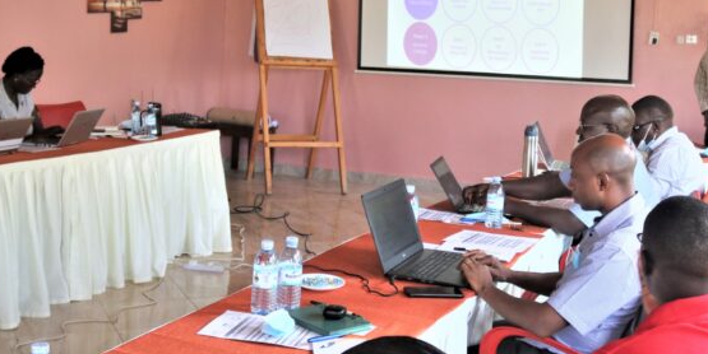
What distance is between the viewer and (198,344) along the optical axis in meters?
2.56

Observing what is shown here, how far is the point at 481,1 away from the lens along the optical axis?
8.74m

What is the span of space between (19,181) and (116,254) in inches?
32.4

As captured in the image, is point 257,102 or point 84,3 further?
point 257,102

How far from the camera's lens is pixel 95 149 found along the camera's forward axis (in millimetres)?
5697

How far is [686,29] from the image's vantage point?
8051 mm

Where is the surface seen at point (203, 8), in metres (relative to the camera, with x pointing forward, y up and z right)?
(9.62, 1.58, -1.40)

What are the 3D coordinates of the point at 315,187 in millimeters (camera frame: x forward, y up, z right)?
(9279, -97, -344)

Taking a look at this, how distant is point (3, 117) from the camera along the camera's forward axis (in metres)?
6.20

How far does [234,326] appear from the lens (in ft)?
8.86

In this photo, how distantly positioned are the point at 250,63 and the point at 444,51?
201 cm

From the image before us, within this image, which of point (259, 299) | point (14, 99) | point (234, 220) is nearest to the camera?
point (259, 299)

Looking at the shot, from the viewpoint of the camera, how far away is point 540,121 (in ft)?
28.6

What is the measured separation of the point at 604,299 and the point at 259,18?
6.39m

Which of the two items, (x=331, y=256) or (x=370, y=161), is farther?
(x=370, y=161)

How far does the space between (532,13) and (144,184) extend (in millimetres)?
4000

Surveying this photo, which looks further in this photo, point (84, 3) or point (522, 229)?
point (84, 3)

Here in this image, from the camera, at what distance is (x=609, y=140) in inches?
127

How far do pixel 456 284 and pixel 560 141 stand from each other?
557 cm

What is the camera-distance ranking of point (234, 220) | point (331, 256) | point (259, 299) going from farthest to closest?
point (234, 220), point (331, 256), point (259, 299)

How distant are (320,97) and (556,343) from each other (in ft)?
21.7

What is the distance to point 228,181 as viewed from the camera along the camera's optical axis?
30.7 ft

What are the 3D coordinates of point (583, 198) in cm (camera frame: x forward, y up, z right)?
(325, -7, 72)
